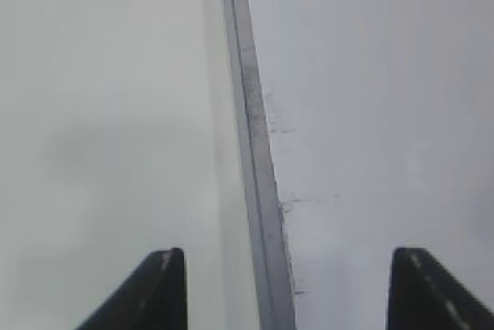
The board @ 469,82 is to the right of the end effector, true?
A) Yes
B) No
A
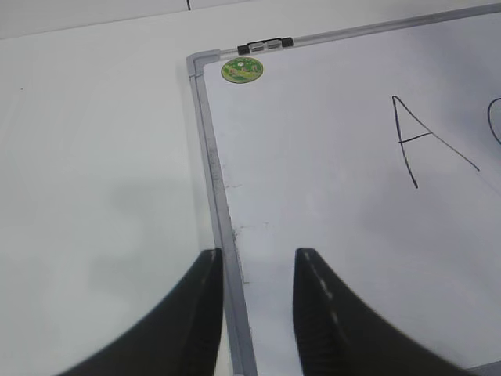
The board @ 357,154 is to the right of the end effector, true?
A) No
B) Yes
B
